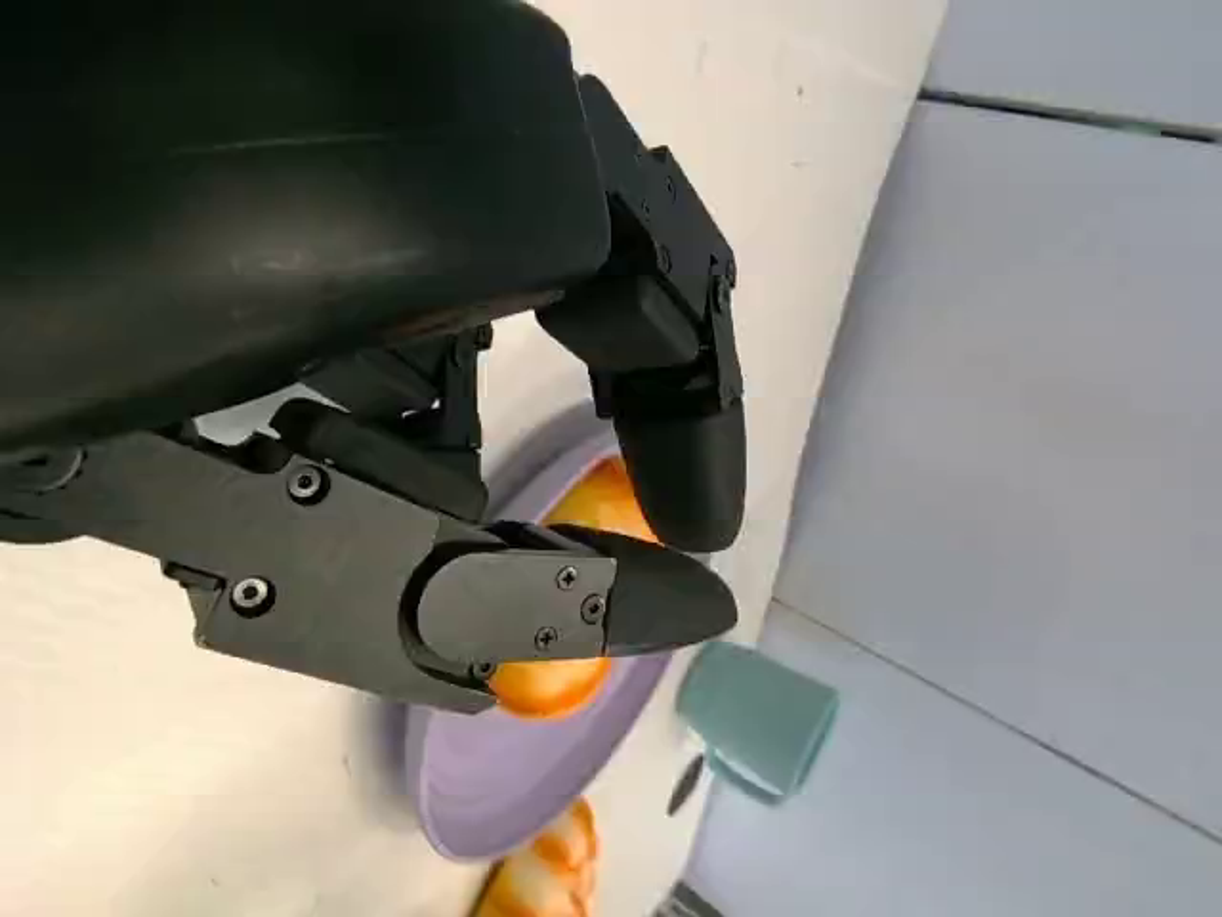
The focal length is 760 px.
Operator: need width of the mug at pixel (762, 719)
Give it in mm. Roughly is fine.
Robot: 100 mm
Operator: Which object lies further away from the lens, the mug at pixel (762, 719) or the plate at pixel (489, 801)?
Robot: the mug
